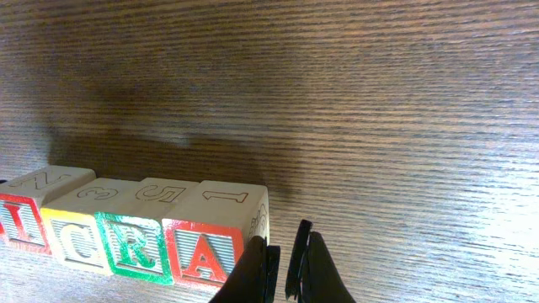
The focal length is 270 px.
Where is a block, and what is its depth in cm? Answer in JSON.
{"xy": [68, 213], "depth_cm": 10.8}
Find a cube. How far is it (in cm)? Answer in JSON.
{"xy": [212, 223], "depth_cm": 9.2}
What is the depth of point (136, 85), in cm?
11.5
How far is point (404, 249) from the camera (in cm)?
10.7
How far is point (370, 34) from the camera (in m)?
0.09
